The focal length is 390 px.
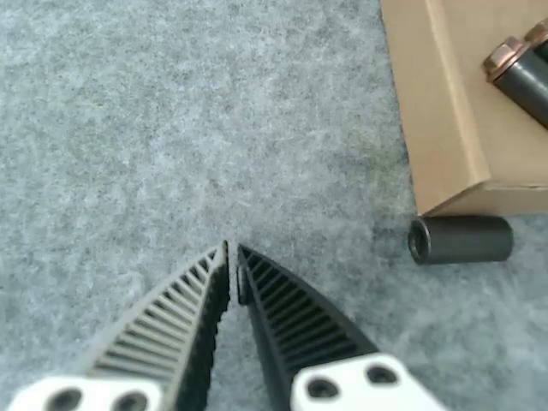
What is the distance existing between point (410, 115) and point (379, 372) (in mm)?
105

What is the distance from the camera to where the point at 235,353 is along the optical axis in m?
0.13

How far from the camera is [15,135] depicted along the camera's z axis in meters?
0.15

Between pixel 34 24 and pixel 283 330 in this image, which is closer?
pixel 283 330

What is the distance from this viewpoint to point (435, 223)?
13.6 cm

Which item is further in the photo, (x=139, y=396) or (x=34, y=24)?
(x=34, y=24)

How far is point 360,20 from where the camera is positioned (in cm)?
17.1

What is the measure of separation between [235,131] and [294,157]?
0.086 ft

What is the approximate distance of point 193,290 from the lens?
4.17 inches

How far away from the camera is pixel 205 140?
0.15m

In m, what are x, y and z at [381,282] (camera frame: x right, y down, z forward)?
(0.040, 0.026, 0.141)

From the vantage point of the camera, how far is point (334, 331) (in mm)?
91

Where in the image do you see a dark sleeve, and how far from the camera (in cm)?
(461, 240), 13.4 cm

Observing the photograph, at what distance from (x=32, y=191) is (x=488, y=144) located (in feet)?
0.59

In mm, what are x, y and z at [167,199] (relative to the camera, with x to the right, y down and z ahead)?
(-40, -4, 146)

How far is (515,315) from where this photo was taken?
141mm

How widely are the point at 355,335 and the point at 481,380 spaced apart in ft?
0.25
